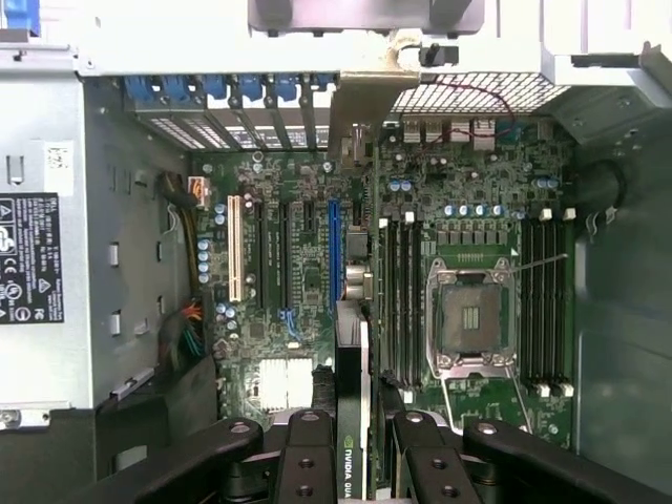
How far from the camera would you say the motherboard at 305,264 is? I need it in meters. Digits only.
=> 0.348
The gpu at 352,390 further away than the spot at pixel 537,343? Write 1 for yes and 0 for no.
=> 0
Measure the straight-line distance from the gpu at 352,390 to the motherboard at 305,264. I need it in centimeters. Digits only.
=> 22.3
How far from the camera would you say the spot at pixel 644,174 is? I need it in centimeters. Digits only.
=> 27.2
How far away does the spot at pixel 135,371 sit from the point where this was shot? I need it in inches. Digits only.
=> 9.9
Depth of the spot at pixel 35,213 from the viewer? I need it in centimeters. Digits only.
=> 20.0
